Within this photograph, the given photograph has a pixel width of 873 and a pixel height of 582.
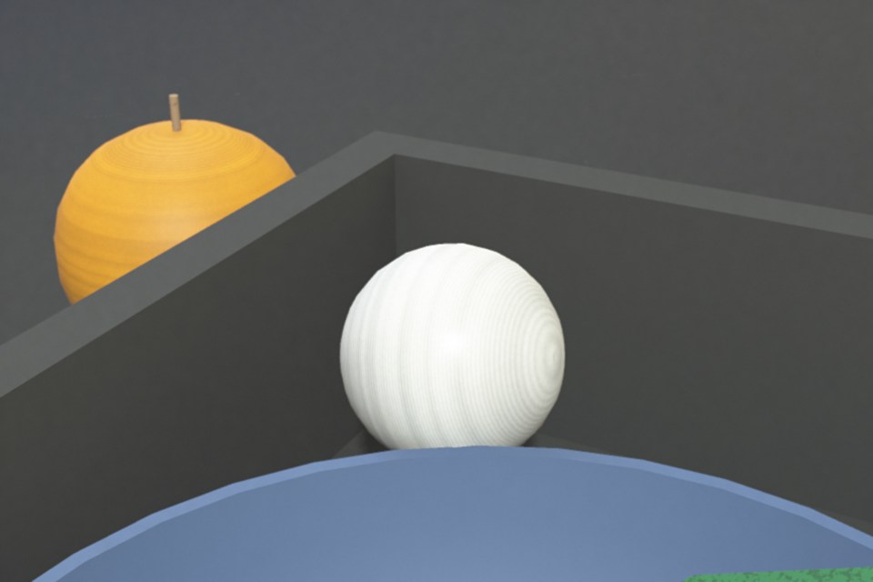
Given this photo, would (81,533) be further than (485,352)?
Yes

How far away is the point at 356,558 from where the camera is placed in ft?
0.732

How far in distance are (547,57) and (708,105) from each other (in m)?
0.110

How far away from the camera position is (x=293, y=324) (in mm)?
295

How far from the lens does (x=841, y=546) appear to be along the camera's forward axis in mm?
202

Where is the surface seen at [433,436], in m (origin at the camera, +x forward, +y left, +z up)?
(0.224, 0.001, -0.026)

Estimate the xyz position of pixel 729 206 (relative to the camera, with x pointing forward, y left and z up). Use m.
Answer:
(0.290, -0.068, 0.019)

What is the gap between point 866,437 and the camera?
0.959 ft

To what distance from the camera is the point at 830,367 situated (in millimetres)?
290

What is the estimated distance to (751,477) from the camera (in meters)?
0.311

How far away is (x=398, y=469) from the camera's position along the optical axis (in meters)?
0.223

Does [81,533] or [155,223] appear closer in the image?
[81,533]

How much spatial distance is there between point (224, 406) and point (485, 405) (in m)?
0.078

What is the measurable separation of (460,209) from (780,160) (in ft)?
0.846

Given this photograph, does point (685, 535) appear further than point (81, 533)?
No

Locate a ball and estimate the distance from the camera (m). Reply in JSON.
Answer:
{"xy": [452, 351], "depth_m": 0.219}

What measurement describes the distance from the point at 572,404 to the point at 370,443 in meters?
0.054

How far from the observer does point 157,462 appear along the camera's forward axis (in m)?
0.258
